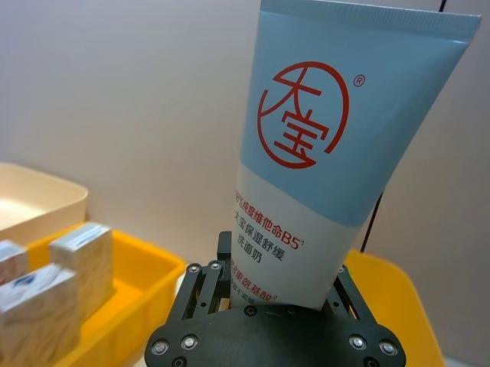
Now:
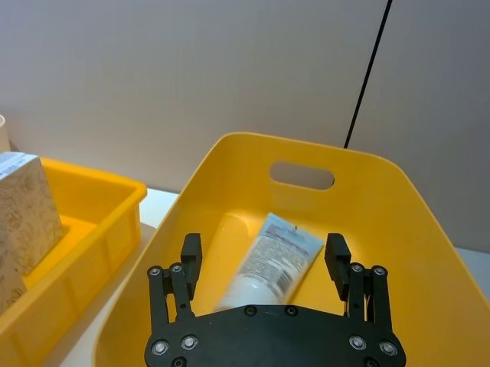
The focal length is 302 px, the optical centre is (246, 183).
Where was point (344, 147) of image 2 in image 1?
[361, 251]
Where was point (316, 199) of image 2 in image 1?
hidden
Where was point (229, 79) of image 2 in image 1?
hidden
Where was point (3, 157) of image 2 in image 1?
[86, 227]
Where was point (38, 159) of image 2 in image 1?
[110, 231]
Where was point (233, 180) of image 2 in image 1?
hidden
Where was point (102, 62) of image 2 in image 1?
[170, 159]
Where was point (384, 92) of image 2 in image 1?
[396, 208]
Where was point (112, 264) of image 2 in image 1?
[147, 328]
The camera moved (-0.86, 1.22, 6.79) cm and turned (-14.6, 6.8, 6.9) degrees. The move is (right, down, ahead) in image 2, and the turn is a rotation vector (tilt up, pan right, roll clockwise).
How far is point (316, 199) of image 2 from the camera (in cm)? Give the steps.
In image 1: hidden, so can't triangulate
Estimated depth ≈ 38.1 cm
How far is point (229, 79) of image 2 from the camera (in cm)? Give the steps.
In image 1: hidden, so can't triangulate
Estimated depth ≈ 34.7 cm
